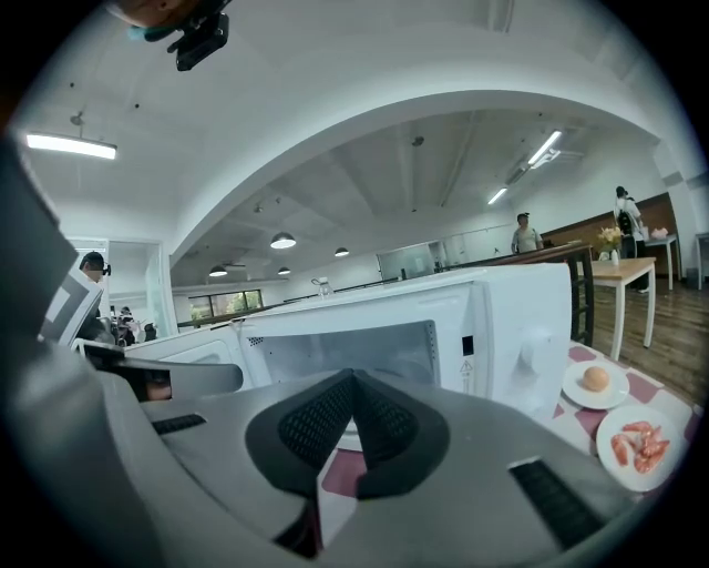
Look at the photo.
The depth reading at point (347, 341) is 47.0 centimetres.
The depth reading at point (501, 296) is 10.9 centimetres.
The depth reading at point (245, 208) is 283.4 centimetres.
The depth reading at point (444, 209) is 435.3 centimetres.
